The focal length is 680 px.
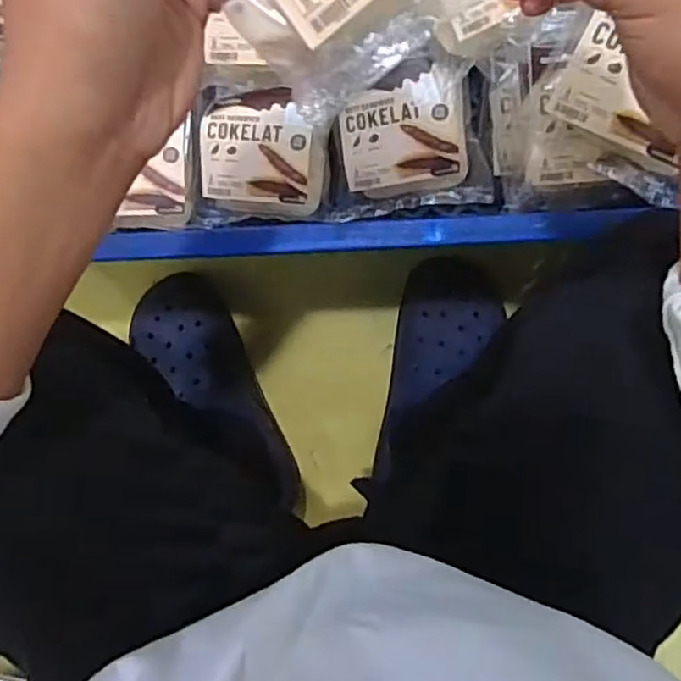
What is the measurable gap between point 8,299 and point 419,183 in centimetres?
35.4

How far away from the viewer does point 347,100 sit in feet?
1.717

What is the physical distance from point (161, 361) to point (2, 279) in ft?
1.481

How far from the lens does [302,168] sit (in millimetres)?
513

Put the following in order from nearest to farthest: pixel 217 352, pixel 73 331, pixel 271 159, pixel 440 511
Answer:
1. pixel 73 331
2. pixel 440 511
3. pixel 271 159
4. pixel 217 352

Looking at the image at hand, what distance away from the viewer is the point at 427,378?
2.198 feet

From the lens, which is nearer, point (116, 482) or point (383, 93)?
point (116, 482)

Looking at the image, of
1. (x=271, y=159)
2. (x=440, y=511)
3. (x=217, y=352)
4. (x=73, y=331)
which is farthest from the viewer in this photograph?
(x=217, y=352)

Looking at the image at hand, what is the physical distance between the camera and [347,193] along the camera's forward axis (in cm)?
55.2

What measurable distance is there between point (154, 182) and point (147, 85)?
317mm

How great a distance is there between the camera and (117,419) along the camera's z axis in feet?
1.430

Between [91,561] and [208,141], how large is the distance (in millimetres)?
316

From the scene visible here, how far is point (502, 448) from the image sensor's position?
1.503 ft

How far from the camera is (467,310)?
65.4 centimetres

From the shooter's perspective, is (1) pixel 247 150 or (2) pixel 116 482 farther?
(1) pixel 247 150

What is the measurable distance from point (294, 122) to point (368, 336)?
0.888 feet

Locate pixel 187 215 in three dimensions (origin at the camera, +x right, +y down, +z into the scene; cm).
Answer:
(-12.1, -9.9, 53.6)

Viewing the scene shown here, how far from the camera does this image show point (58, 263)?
25.1 cm

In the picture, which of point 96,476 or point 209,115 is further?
point 209,115

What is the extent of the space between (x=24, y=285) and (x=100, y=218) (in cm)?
3.6

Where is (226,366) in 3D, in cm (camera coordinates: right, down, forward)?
(-11.5, 2.6, 68.5)

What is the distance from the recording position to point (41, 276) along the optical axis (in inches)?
9.81

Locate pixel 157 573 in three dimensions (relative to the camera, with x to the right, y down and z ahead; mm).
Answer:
(-117, 149, 434)
